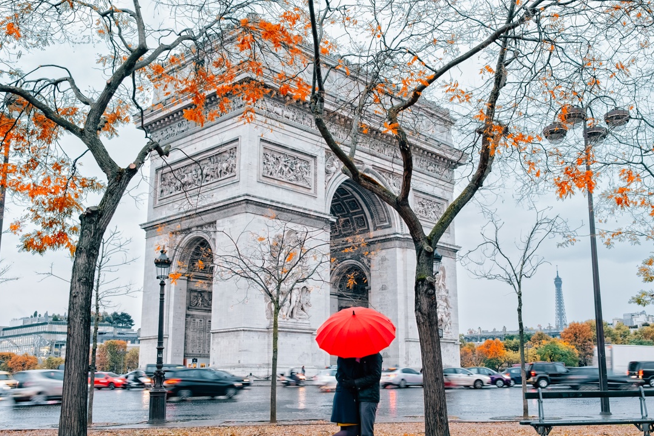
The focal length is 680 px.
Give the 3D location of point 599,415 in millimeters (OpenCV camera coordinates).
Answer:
(7079, 5132, 17306)

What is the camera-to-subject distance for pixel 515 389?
112 feet

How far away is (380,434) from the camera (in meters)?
11.8

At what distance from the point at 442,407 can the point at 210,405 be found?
46.8 feet

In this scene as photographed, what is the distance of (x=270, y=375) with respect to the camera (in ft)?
98.6

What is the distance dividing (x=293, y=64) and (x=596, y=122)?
533 centimetres

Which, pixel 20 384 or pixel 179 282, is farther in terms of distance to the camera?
pixel 179 282

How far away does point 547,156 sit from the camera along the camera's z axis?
10673 mm

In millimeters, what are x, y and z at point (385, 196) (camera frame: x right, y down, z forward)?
(883, -322, 10138)

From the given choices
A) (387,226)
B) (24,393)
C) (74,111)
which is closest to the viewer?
(74,111)

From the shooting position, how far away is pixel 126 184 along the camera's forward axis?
31.6ft

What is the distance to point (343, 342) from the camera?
6.90 m

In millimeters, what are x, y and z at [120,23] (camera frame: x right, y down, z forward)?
(-3750, -3538, 12542)

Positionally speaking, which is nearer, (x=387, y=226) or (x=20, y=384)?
(x=20, y=384)

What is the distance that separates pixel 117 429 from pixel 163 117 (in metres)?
23.6

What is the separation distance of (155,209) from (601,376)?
25027mm

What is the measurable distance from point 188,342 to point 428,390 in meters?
26.8

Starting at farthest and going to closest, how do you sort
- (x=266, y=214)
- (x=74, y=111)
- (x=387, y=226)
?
(x=387, y=226) > (x=266, y=214) > (x=74, y=111)

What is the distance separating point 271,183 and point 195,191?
13.8 ft

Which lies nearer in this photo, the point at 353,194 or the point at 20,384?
the point at 20,384

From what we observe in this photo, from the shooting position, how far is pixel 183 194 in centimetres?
3225

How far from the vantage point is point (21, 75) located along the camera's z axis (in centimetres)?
1179

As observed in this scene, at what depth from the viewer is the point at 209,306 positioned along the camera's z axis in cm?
3552
